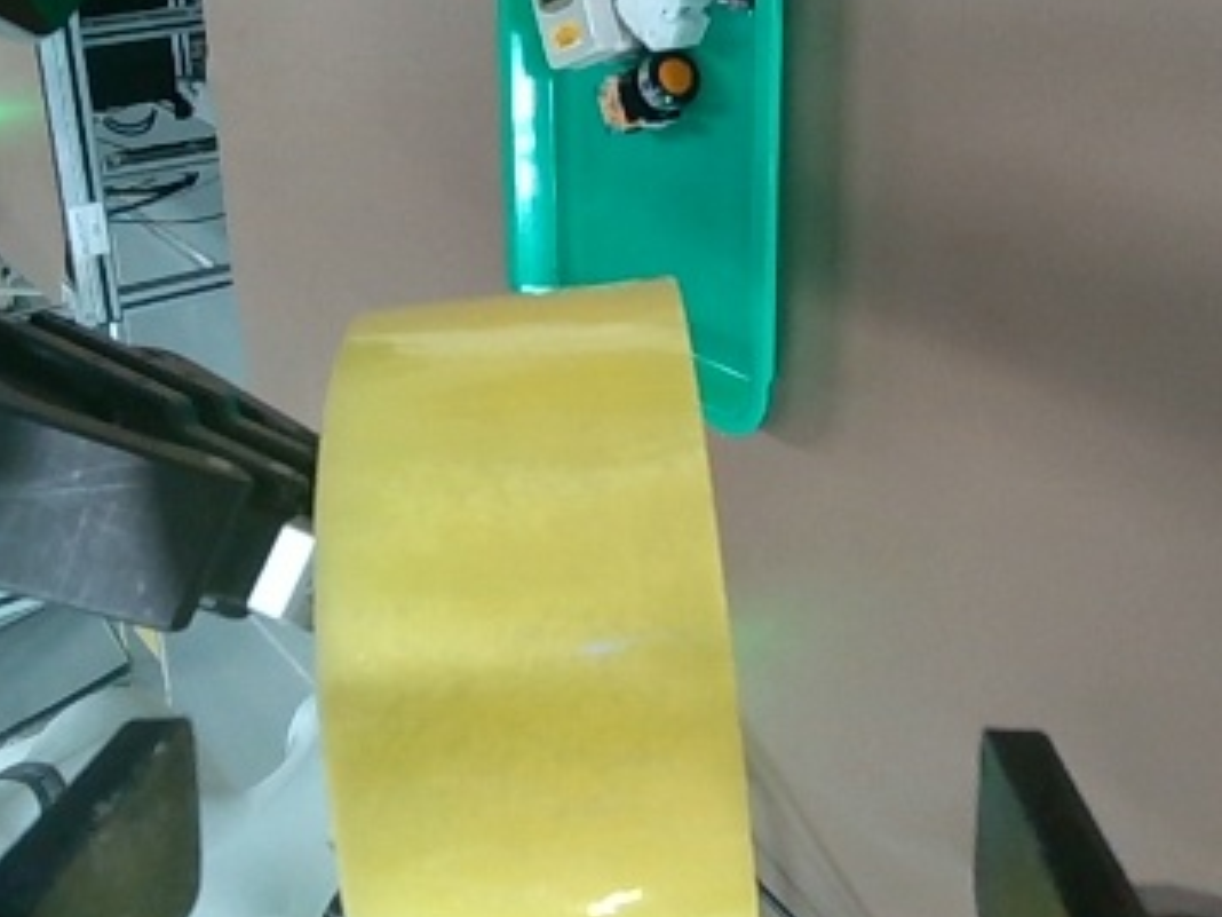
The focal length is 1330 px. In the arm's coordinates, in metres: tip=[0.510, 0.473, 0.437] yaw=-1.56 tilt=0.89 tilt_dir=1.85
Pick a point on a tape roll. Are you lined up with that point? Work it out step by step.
Tape roll: pixel (523, 664)
Going straight down, the gripper lands at: (601, 757)
Error right in the picture ~ -0.003 m
Error up in the picture ~ 0.016 m
Picture right, in the arm's axes = (cos(yaw), sin(yaw)) = (cos(-1.56), sin(-1.56)) = (0.011, -1.000)
Picture up, in the arm's axes = (-sin(yaw), cos(yaw)) = (1.000, 0.011)
Move = error right * picture right + error up * picture up = -0.003 * (0.011, -1.000) + 0.016 * (1.000, 0.011) = (0.016, 0.003) m
Goal = tip + move = (0.510, 0.473) + (0.016, 0.003) = (0.526, 0.476) m
Length of the move = sqrt(0.016**2 + 0.003**2) = 0.016 m
Lined up (within 0.02 m)? 0.016 < 0.02, so yes
